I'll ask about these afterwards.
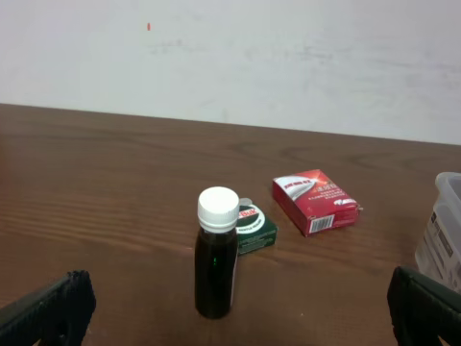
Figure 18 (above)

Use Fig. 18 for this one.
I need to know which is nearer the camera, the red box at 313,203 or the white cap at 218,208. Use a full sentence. In the comparison between the red box at 313,203 and the white cap at 218,208, the closer to the camera is the white cap.
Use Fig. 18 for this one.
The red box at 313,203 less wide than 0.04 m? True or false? False.
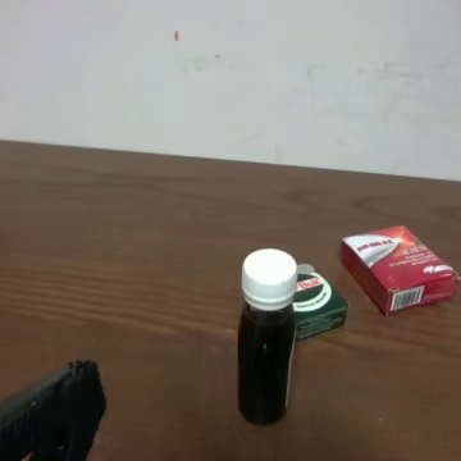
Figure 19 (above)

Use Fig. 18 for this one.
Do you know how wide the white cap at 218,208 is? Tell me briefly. The white cap at 218,208 measures 0.028 m across.
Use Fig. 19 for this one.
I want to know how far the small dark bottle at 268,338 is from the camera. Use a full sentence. The camera sees the small dark bottle at 268,338 at a depth of 0.222 m.
